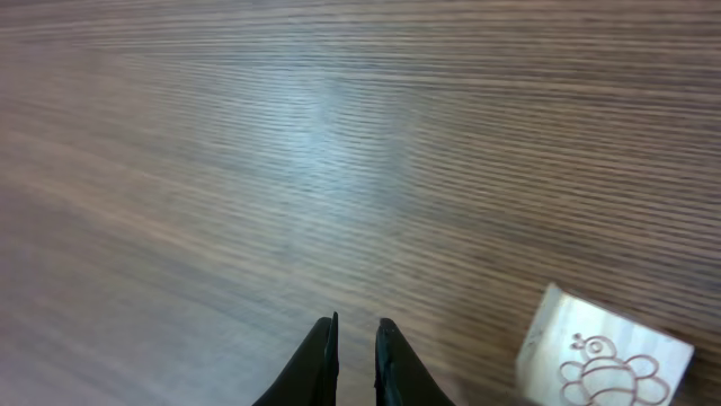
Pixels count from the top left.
Seen from the camera, the surface at 349,275 lies at a depth of 15.1 cm.
The surface at 459,244 lies at roughly 13.6 cm from the camera.
The camera is separated from the surface at 357,34 by 16.0 cm.
The distance separating the surface at 275,334 and the surface at 187,185 is roughly 8.9 cm.
Measured from the camera, the surface at 275,334 is 16.2 cm away.
